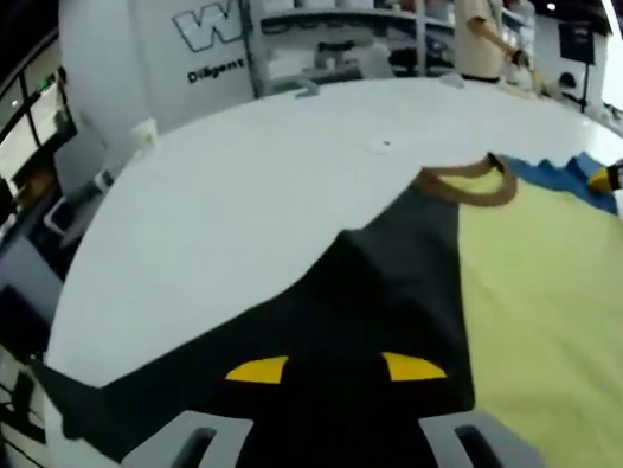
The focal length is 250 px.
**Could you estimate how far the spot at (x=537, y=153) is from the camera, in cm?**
28.8 cm.

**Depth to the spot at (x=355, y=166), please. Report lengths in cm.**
28.2 cm.

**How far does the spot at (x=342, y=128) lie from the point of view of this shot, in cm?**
39.1 cm.

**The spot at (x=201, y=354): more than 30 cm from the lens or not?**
No.

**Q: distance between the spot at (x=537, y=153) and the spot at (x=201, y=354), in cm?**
52.4 cm.

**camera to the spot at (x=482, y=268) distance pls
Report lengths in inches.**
5.8 in.

